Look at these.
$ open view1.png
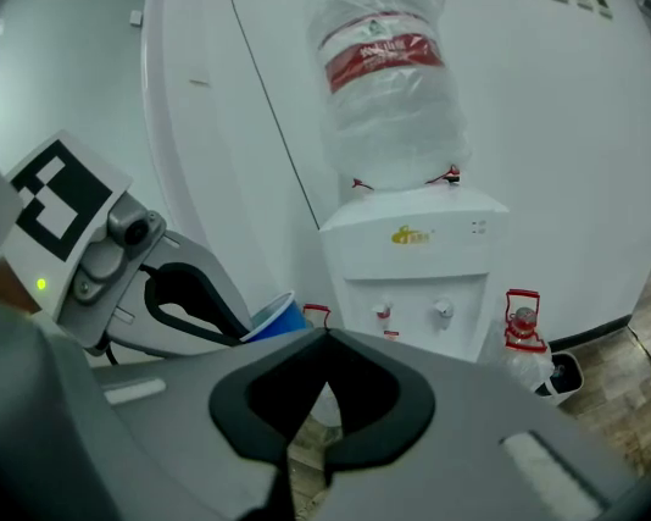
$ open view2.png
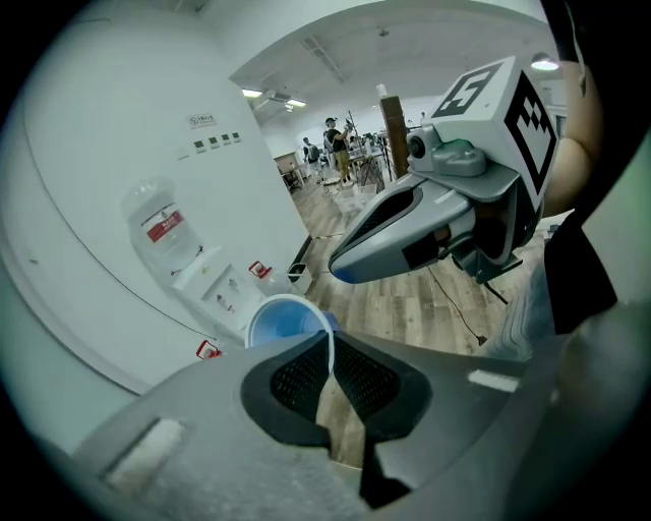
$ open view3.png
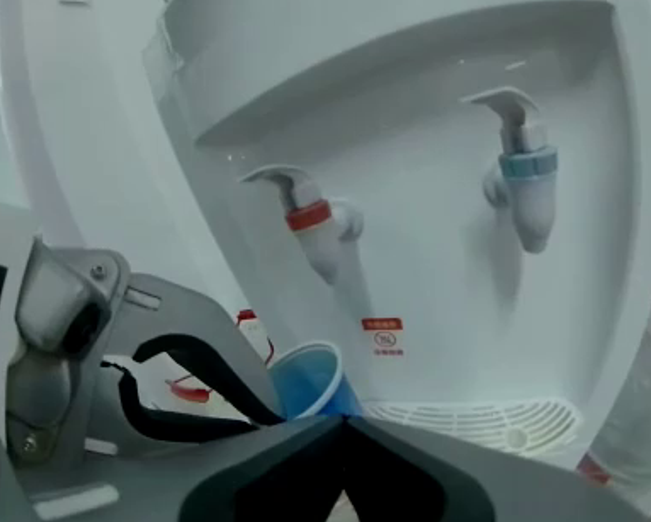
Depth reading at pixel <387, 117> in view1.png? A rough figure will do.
About 21 cm from the camera.
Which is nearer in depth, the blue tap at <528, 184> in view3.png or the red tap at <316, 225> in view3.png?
That would be the blue tap.
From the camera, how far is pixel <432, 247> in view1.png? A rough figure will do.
24 cm, roughly.
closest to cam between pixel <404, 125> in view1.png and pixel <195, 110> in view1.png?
Pixel <404, 125> in view1.png, it seems.
